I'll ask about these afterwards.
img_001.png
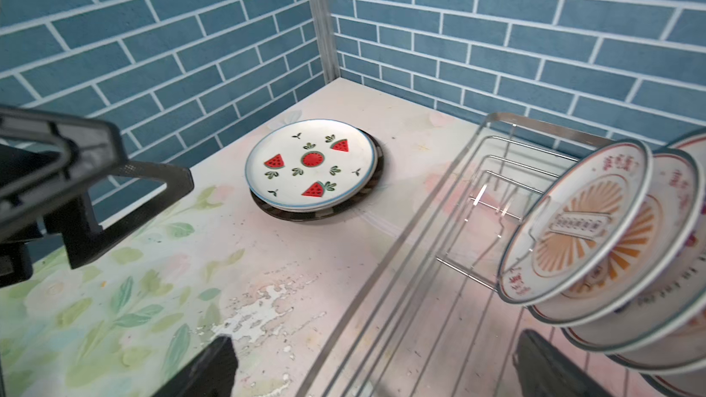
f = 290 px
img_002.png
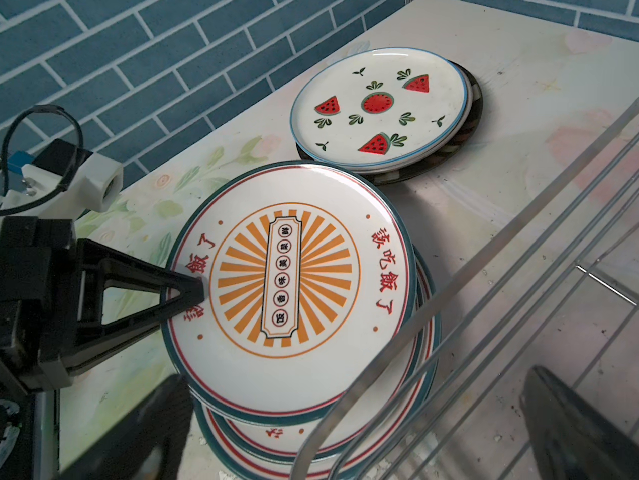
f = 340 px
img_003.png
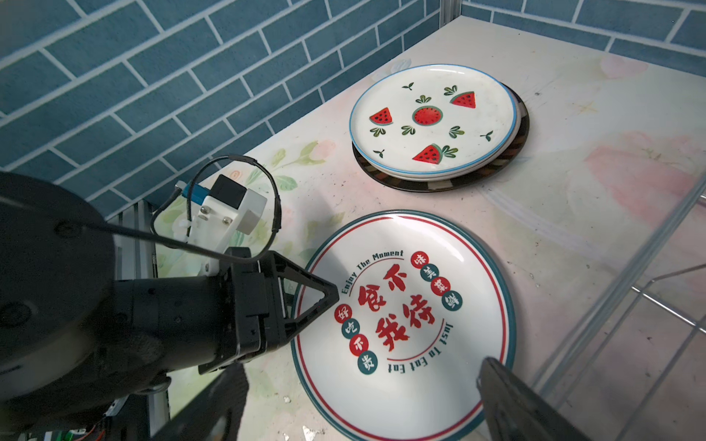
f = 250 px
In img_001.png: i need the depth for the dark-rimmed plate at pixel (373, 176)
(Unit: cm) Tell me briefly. I'd say 46.1cm.
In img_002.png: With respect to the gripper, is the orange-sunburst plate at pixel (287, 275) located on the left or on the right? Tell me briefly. From what I can see, left.
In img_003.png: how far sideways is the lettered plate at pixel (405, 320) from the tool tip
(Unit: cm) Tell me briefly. Roughly 4.7cm right for the lettered plate at pixel (405, 320).
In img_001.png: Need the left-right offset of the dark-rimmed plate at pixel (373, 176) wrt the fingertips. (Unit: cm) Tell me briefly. 0.9cm right.
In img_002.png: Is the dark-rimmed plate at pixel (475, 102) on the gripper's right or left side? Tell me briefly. Confirmed: right.
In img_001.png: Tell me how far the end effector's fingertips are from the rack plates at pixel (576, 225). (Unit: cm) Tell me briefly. My estimate: 25.0cm.
